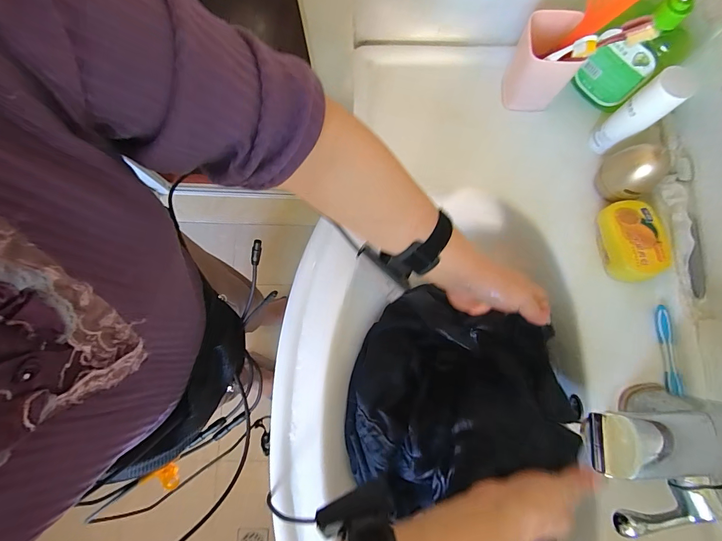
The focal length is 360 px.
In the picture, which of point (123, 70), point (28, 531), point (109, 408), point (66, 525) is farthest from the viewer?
point (66, 525)

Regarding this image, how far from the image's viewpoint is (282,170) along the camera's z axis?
269 millimetres

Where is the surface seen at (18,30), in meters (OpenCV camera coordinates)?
(-0.131, -0.092, 0.140)

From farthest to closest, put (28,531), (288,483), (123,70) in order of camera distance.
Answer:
1. (288,483)
2. (28,531)
3. (123,70)

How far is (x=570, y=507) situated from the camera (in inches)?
12.57

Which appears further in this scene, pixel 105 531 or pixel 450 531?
pixel 105 531

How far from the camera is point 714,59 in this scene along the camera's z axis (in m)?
0.41

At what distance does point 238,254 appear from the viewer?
1.48m

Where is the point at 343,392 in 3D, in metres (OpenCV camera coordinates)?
(-0.023, 0.158, 0.473)

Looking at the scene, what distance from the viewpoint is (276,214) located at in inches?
56.68

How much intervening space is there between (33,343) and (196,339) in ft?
0.77

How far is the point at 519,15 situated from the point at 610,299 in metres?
0.40

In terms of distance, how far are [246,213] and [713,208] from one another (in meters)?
1.36

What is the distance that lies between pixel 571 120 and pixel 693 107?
5.16 inches

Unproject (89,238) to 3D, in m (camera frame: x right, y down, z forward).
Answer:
(-0.156, -0.019, 0.211)

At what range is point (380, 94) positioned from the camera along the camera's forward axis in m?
0.52

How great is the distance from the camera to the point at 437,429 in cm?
39.7

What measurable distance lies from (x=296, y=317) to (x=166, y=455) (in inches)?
8.53

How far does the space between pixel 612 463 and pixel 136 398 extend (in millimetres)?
363

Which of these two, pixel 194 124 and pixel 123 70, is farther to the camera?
pixel 194 124

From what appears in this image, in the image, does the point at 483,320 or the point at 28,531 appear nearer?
the point at 28,531

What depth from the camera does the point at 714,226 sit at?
40.2cm

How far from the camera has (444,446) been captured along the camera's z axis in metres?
0.40
